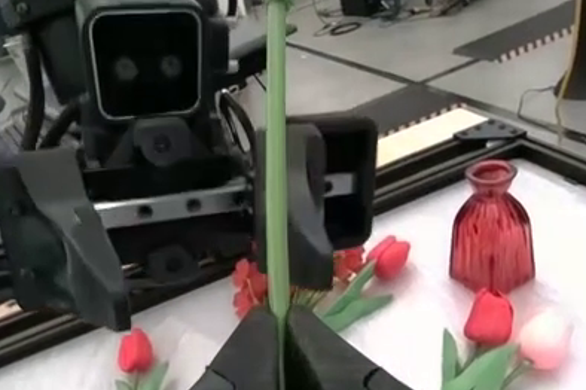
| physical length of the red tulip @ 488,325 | 0.042 metres |
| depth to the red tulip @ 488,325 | 0.362 metres |
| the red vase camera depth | 0.400 metres |
